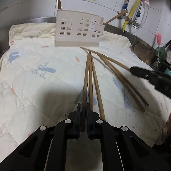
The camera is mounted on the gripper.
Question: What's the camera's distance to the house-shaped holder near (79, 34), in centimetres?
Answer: It's roughly 25.5cm from the lens.

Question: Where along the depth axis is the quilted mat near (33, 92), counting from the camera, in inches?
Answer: Approximately 5.1in.

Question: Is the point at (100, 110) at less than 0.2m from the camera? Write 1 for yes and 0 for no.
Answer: 1

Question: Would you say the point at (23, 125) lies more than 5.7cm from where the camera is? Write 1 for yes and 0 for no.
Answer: 1

